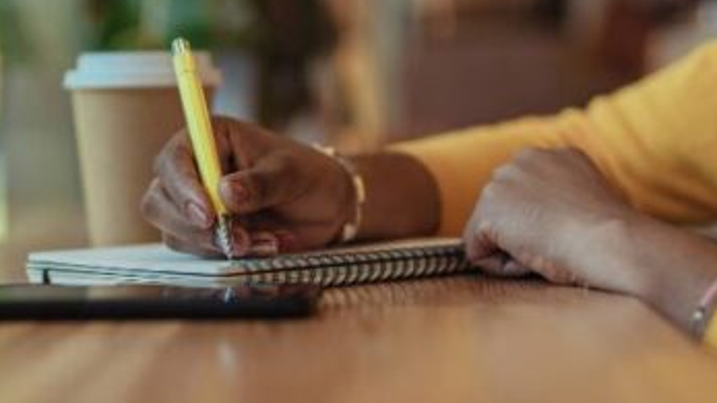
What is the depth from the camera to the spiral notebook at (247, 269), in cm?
93.2
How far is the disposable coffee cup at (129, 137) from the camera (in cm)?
120.2
